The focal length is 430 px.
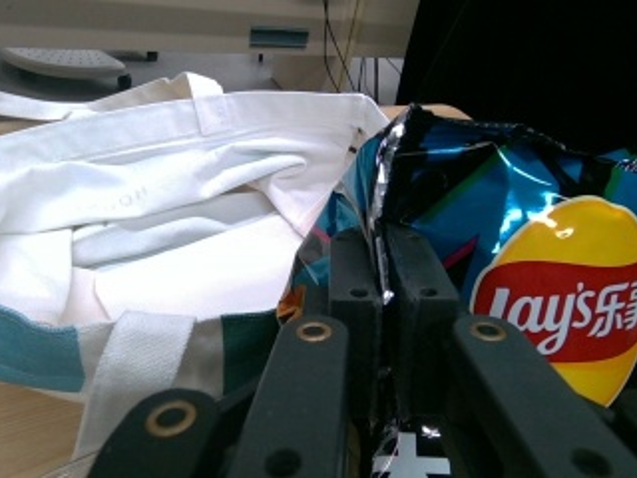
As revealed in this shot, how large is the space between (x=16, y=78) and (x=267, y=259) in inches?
70.49

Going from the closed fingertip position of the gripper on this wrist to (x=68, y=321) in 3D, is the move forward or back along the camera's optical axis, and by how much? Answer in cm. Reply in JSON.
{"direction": "forward", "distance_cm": 14.1}

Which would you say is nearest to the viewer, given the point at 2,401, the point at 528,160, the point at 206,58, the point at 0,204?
the point at 528,160

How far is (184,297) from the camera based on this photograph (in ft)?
0.947

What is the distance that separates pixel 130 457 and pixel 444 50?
154.0cm

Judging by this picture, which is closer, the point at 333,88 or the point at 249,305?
the point at 249,305

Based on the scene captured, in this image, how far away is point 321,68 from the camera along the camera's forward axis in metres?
1.664

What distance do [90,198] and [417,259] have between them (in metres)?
0.281

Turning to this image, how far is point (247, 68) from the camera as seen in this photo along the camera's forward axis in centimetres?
207.6

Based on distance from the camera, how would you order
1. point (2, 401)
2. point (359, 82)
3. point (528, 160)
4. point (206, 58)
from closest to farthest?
point (528, 160), point (2, 401), point (359, 82), point (206, 58)

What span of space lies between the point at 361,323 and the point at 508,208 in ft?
0.167

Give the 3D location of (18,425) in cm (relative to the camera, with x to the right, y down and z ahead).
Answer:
(-15.0, 9.3, 21.9)

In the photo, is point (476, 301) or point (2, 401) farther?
point (2, 401)

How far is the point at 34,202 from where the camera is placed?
0.929ft

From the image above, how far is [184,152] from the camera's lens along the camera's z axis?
1.112ft

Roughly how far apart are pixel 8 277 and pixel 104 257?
0.056m

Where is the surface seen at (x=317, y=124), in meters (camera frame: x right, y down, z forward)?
(-0.001, -0.090, 0.340)

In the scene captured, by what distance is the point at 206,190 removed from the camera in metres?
0.336

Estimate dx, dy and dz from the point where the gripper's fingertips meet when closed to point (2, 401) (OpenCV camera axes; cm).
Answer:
(-17.6, 7.6, 11.3)

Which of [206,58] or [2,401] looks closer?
[2,401]

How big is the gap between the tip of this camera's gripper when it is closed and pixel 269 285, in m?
0.203

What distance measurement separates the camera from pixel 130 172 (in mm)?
323

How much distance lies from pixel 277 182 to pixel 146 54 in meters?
1.886

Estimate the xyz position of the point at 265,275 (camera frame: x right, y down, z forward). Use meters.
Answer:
(-0.038, 0.027, 0.314)

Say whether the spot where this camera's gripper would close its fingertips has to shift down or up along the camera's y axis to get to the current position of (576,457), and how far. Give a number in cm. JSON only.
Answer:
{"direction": "down", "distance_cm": 1.7}

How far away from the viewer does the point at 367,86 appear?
5.951 ft

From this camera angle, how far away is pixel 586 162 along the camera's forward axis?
106mm
